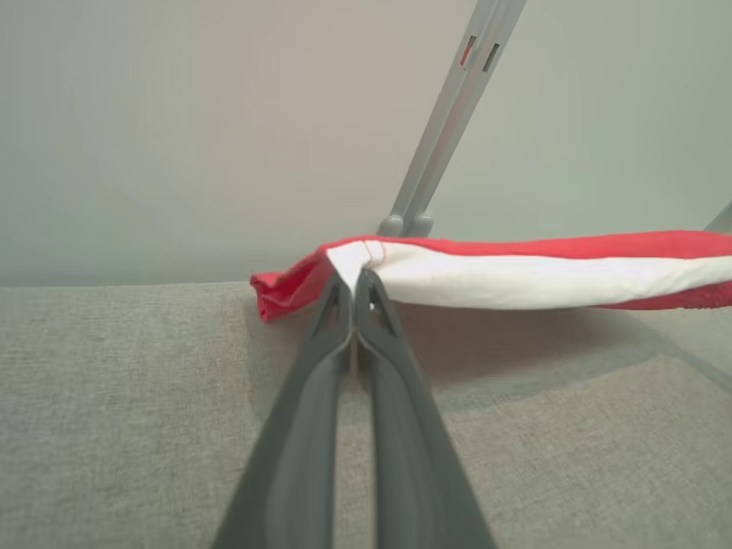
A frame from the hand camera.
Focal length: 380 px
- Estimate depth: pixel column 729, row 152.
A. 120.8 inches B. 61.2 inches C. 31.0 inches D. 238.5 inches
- C
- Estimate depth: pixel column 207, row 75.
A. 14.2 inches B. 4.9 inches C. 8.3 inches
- A
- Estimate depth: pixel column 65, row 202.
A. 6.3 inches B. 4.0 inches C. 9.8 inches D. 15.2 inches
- D
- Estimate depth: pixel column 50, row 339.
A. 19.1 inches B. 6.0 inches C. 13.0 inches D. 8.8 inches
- B
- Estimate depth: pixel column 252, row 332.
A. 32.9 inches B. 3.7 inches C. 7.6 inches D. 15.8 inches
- C
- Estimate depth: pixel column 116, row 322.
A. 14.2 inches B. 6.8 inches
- B
